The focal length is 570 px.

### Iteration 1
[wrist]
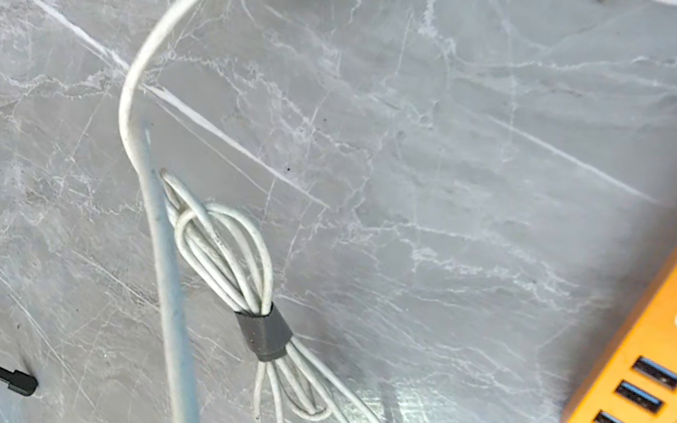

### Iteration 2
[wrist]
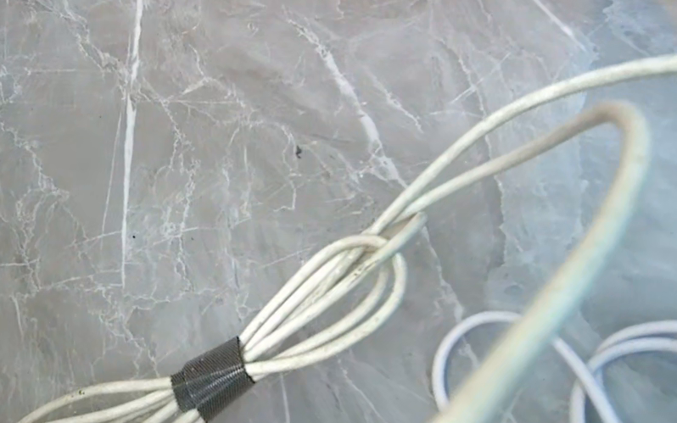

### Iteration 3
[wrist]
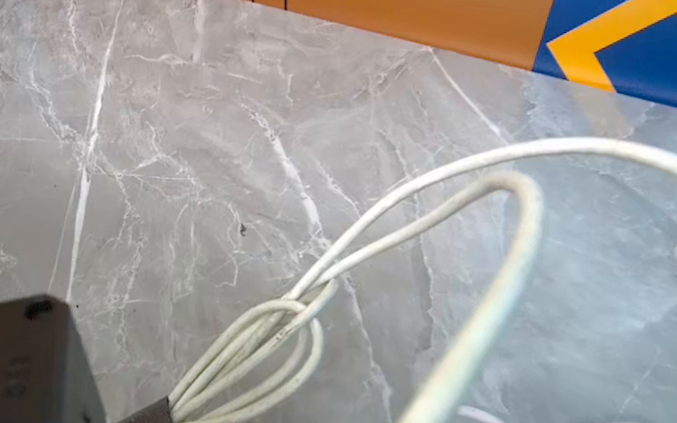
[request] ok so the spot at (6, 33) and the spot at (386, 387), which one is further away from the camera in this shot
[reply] The spot at (6, 33).
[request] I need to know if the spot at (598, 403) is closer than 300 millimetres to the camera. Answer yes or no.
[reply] Yes.
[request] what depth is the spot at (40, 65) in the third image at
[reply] 428 millimetres.
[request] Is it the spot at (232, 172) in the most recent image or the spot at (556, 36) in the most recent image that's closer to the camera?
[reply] The spot at (232, 172) in the most recent image.
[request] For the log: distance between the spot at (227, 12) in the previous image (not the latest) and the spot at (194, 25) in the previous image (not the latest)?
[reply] 24 millimetres.
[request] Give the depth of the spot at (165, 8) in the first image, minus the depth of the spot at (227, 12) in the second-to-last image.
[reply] -66 millimetres.
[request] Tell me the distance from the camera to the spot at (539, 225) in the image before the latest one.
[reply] 271 millimetres.
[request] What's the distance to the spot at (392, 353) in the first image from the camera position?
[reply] 285 millimetres.
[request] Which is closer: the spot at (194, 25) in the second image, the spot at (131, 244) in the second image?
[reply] The spot at (131, 244) in the second image.
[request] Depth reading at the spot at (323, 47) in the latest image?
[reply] 450 millimetres.
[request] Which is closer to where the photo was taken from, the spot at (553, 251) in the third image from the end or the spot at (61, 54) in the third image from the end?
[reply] The spot at (553, 251) in the third image from the end.
